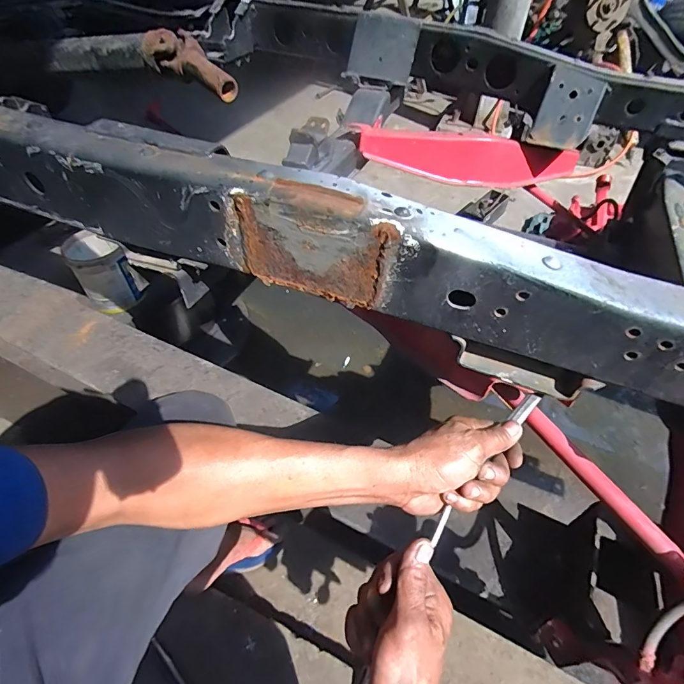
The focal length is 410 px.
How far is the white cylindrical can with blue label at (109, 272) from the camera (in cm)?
81.0
